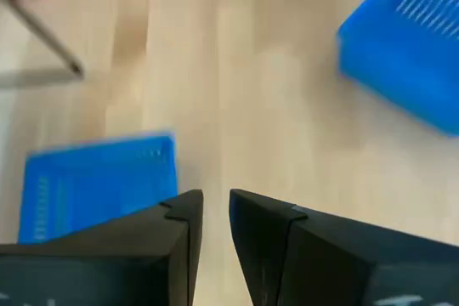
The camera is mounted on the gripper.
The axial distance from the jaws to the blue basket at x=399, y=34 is 8 inches.
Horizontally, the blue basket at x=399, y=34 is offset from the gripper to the right.
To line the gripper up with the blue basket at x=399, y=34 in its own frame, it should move 8 inches to the right and 3 inches up.
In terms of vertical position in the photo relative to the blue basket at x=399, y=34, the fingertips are further down.
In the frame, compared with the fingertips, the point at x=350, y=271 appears lower.
